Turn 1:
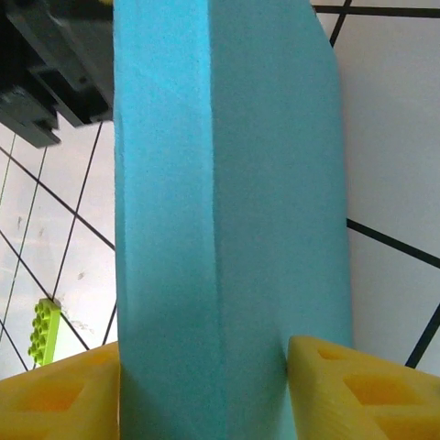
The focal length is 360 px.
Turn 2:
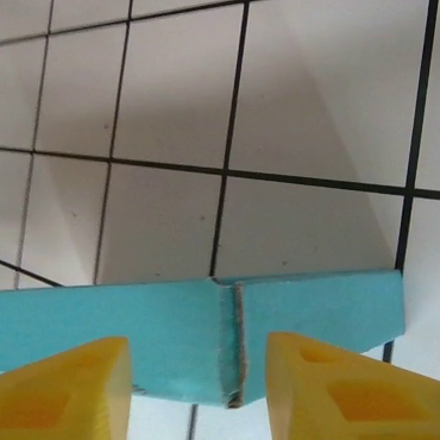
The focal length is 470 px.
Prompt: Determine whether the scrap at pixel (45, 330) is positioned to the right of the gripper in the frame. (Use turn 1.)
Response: No

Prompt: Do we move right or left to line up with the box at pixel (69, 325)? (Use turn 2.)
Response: Left

